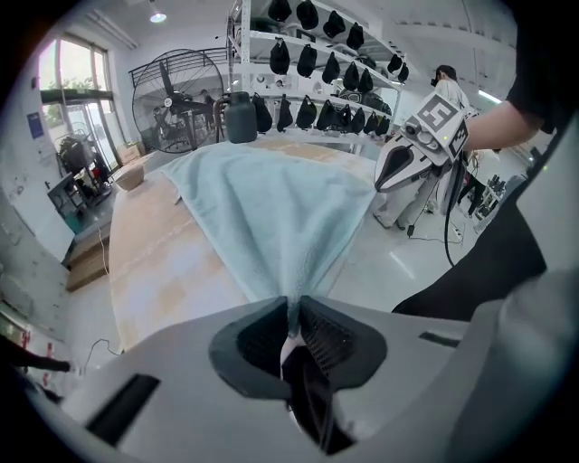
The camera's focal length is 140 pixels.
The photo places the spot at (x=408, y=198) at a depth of 1040 mm.
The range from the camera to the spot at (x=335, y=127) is 1127 mm.
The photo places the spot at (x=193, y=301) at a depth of 105 mm.
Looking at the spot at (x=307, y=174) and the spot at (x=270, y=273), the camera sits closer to the spot at (x=270, y=273).
